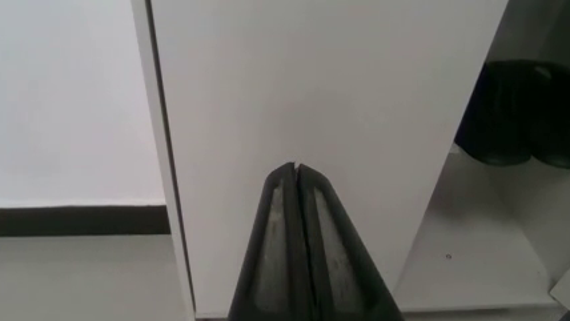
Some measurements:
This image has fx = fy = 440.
### Would point (63,37) be farther from the viewpoint than point (542,133)?
Yes.

### please estimate depth for point (529,39)
No need to be exact. Tell me briefly.
Looks like 55 cm.

### Please tell me the depth of point (40,124) as seen from the camera. No need to be exact. Tell me briefly.
Estimated at 56 cm.

